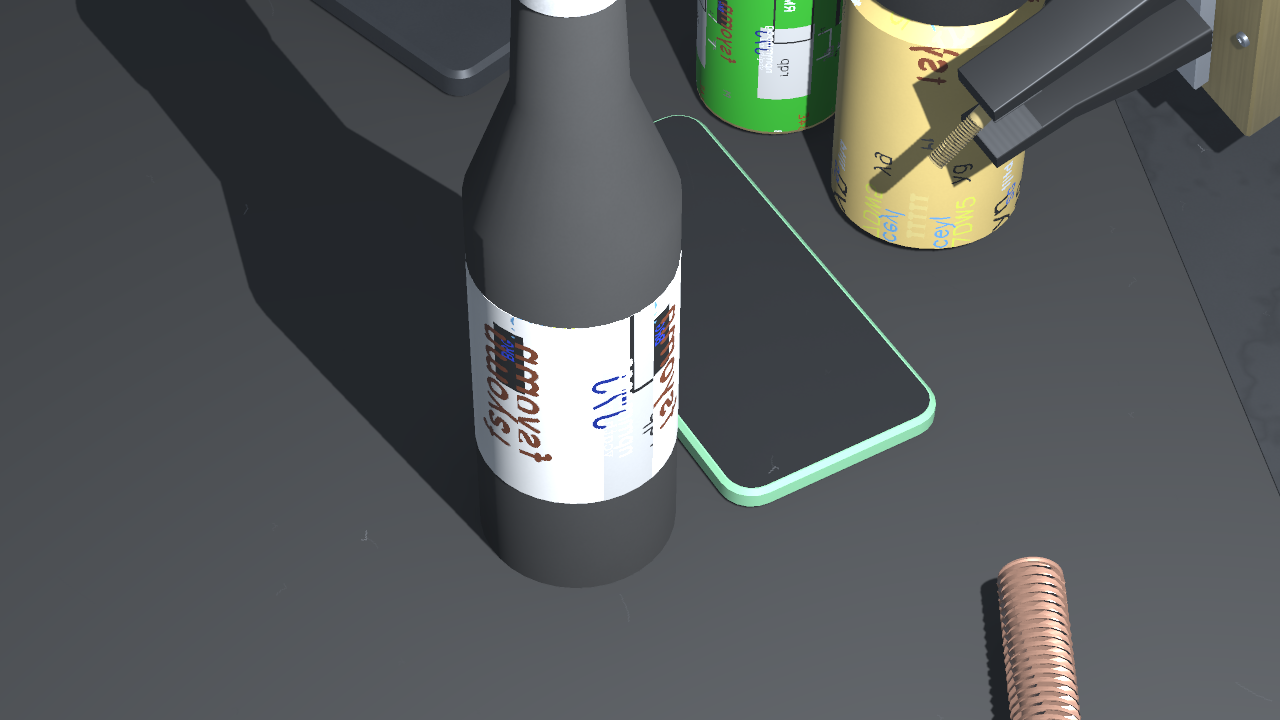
(1) Quick one: depth of the phone at pixel (773, 342)?
Solution: 959 millimetres
(2) Judging from the image, how far is pixel (397, 129) from the phone at pixel (773, 342)?
Solution: 165 millimetres
(3) What depth does the camera see pixel (315, 320) at?
Solution: 976 millimetres
(4) How far from the camera would you say pixel (397, 129) is?
Solution: 1035 millimetres
(5) Pixel (511, 253) and pixel (701, 146): which of them is farther from the lens?
Solution: Pixel (701, 146)
(6) How far back from the lens is pixel (392, 35)?
Solution: 1051 millimetres
